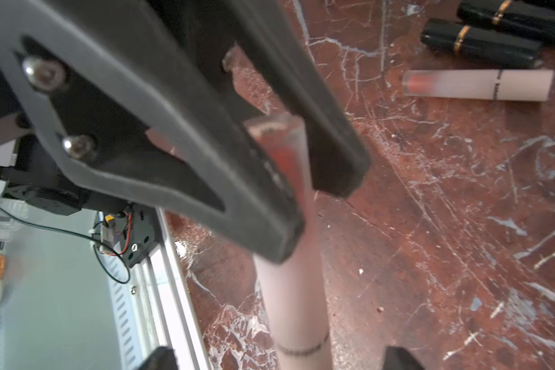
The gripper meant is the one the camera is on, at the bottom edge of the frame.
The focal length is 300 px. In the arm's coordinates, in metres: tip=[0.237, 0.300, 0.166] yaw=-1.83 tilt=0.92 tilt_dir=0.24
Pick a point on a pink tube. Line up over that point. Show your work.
Pink tube: at (292, 281)
Spot straight below the gripper: (279, 359)
Error right in the image ~ 0.016 m
Error up in the image ~ 0.021 m
Image right, in the arm's axes = (cos(yaw), sin(yaw)) = (cos(-1.83), sin(-1.83)) = (-0.256, -0.967)
Image up, in the arm's axes = (-sin(yaw), cos(yaw)) = (0.967, -0.256)
Move = error right * image right + error up * image up = 0.016 * (-0.256, -0.967) + 0.021 * (0.967, -0.256) = (0.016, -0.021) m
New position = tip + move = (0.237, 0.300) + (0.016, -0.021) = (0.253, 0.279) m
Length of the move = sqrt(0.016**2 + (-0.021)**2) = 0.026 m
Lined up before moving (within 0.02 m)? 0.026 >= 0.02, so no
